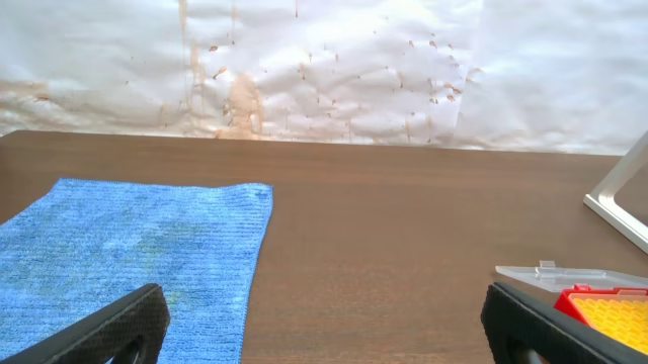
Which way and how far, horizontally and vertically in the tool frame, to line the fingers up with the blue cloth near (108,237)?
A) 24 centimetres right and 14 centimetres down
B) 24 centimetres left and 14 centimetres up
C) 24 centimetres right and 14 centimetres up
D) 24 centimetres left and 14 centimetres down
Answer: D
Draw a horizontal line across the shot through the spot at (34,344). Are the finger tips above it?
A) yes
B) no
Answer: A
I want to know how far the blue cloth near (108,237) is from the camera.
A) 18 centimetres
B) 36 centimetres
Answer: B
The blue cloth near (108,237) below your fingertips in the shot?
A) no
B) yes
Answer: A
